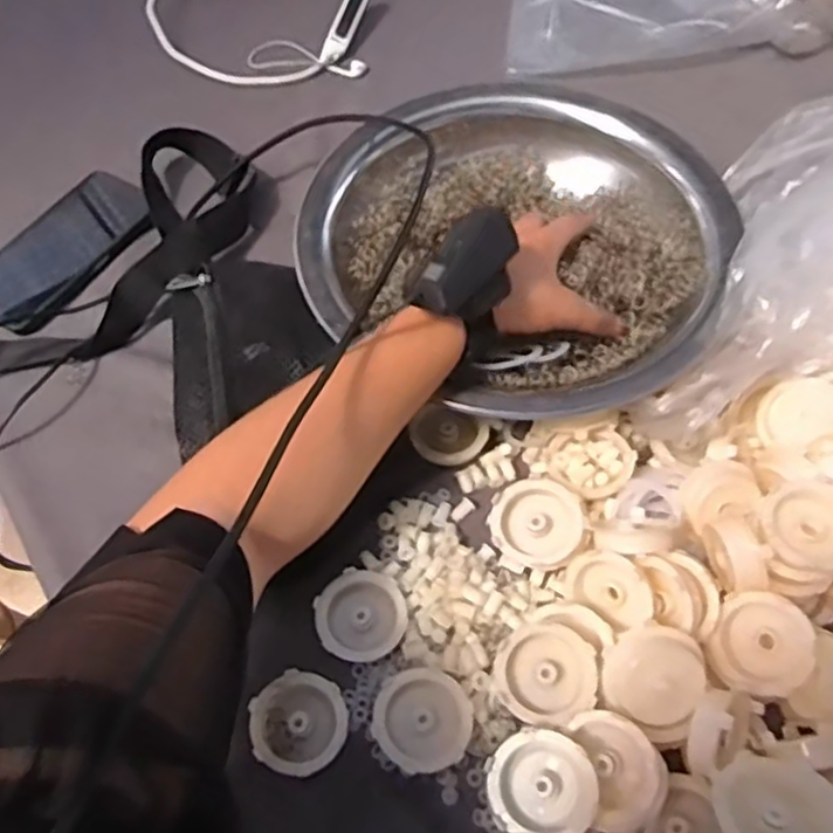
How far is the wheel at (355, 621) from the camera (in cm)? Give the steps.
Edges: (358, 569), (358, 663)
Actual size ~ 5.7 cm
Size in pixels = 663 - 569 = 94 px
Focal length ~ 750 px
Distance = focal length * actual size / size in pixels = 750 * 5.7 / 94 = 45.5 cm
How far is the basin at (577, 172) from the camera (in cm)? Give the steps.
Edges: (295, 233), (742, 233)
Actual size ~ 32.0 cm
Size in pixels = 742 - 295 = 447 px
Distance = focal length * actual size / size in pixels = 750 * 32.0 / 447 = 53.7 cm
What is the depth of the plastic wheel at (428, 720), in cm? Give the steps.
Edges: (422, 667), (422, 773)
Actual size ~ 5.9 cm
Size in pixels = 773 - 667 = 106 px
Distance = focal length * actual size / size in pixels = 750 * 5.9 / 106 = 41.7 cm
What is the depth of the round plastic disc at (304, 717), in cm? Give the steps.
Edges: (297, 669), (297, 778)
Actual size ~ 6.2 cm
Size in pixels = 778 - 669 = 109 px
Distance = focal length * actual size / size in pixels = 750 * 6.2 / 109 = 42.7 cm
